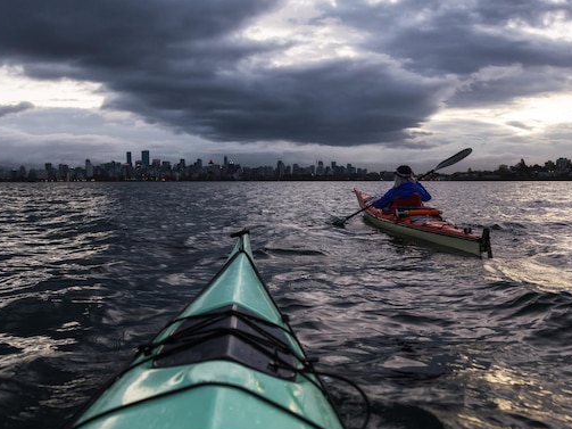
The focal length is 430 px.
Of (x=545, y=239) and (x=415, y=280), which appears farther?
(x=545, y=239)

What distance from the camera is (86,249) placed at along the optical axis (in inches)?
515

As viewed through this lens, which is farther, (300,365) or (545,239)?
(545,239)

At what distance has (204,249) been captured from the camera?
13.4m

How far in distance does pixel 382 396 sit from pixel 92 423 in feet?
9.70

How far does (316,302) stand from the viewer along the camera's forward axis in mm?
8026

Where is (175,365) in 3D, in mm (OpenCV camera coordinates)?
(-805, 1105, 3097)

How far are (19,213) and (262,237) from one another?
18903 millimetres

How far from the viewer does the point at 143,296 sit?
27.0 feet

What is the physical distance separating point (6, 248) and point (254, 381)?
13.5m

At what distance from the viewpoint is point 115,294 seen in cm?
822

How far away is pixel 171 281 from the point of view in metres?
9.39

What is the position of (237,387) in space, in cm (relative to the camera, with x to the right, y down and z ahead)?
(-29, 104, 255)

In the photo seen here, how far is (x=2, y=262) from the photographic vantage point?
11198 millimetres

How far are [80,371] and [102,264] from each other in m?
6.35

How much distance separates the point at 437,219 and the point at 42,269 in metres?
12.2

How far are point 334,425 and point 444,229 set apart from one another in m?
11.1

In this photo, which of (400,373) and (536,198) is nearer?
(400,373)

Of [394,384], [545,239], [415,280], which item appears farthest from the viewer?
[545,239]

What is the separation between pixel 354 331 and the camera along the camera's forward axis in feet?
21.1

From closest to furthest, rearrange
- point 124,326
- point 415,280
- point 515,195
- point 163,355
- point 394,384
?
point 163,355 < point 394,384 < point 124,326 < point 415,280 < point 515,195

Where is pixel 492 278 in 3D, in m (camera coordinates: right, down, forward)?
(4.71, 1.45, 9.68)

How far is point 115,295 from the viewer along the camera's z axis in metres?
8.15
